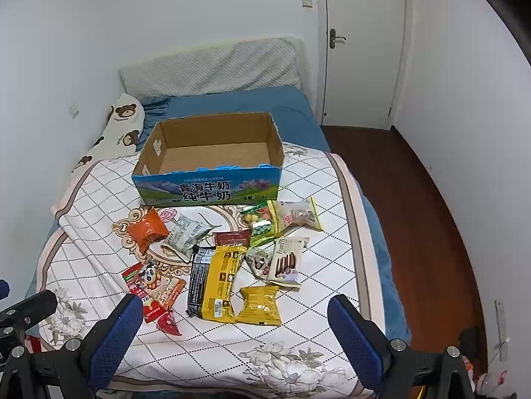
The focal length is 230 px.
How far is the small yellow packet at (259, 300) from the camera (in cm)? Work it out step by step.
Actual size ≈ 7.8 cm
Opposite edges: (258, 324), (261, 285)
Apparent size = √((261 - 258)² + (324 - 285)²) = 39 px
Depth = focal length · actual size / apparent size = 230 · 7.8 / 39 = 46.0 cm
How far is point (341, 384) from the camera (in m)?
0.307
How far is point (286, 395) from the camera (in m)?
0.330
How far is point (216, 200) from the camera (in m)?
0.517
